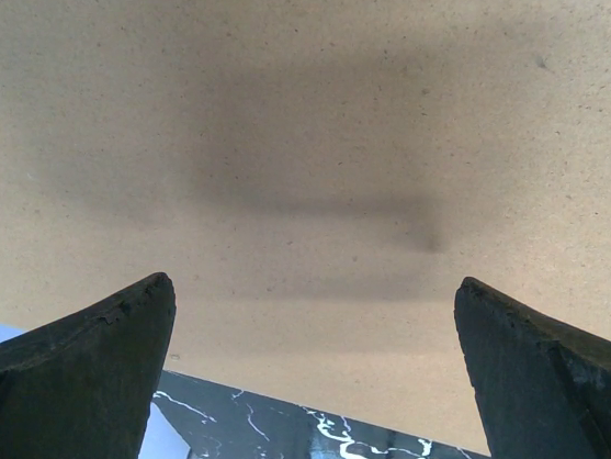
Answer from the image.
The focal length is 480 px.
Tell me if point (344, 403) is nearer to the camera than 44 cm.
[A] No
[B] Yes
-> [B] Yes
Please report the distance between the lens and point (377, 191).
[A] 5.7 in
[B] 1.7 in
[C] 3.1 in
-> [A] 5.7 in
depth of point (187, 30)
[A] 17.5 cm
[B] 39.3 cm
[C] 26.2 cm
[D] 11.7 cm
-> [D] 11.7 cm
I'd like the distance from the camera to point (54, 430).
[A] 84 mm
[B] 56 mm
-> [A] 84 mm
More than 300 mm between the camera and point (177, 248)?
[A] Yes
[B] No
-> [B] No
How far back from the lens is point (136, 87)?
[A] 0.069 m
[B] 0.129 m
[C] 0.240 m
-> [B] 0.129 m
